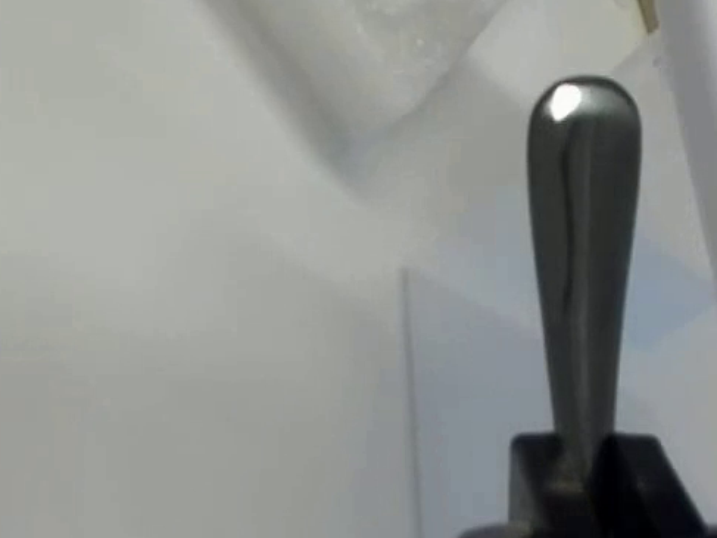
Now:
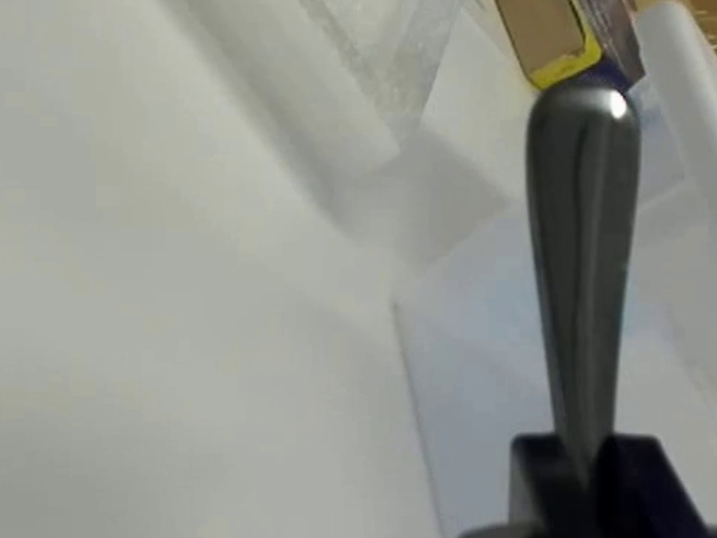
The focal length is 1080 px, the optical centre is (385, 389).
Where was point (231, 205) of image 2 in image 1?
[203, 158]
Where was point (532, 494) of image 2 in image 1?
on the gripper
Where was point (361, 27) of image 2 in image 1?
out of view
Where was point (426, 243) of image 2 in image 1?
[464, 208]
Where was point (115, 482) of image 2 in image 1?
out of view
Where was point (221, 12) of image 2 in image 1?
out of view
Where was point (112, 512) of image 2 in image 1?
out of view
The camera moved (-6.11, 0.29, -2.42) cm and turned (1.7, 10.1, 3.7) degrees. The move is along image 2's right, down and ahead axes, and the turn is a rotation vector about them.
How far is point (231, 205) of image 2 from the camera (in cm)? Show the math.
Same point in image 1: (203, 158)
Lens distortion: small
Corrected for the turn = (203, 158) rotated by (-1.7, -10.1, -3.7) degrees = (-14, 200)
Disparity in x = -14 − 231 = -245 px
Pixels from centre = -14 − 385 = -399 px
Depth = (focal length × move right − pixels from centre × move ahead) / disparity = (1080 × (-6.11) − (-399) × (-2.42)) / (-245) = (-6598.8 − 965.58) / (-245) = -7564.38 / (-245) = 30.9 cm
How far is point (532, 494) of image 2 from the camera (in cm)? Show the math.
Same point in image 1: it moves with the camera, so can't triangulate
Estimated depth ≈ 15.0 cm
